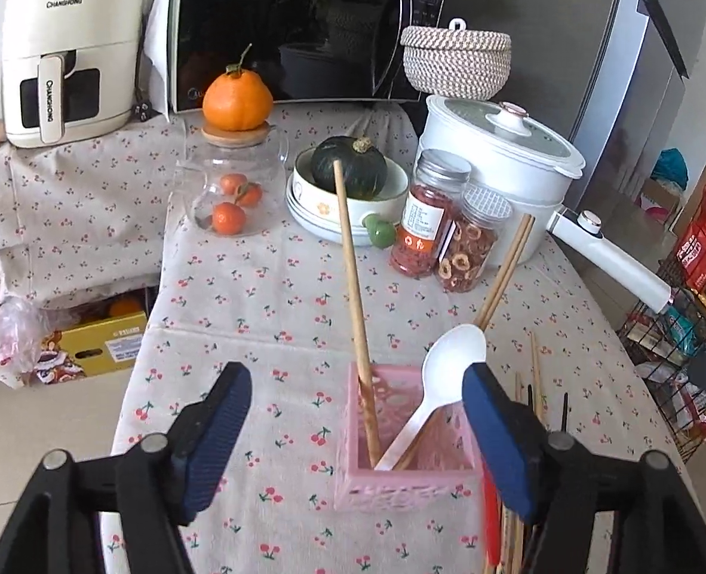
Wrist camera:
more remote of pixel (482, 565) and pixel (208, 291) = pixel (208, 291)
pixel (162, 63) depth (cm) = 38.5
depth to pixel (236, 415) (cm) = 10.0
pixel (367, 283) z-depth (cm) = 42.3
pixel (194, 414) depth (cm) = 8.5
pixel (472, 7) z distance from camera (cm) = 60.7
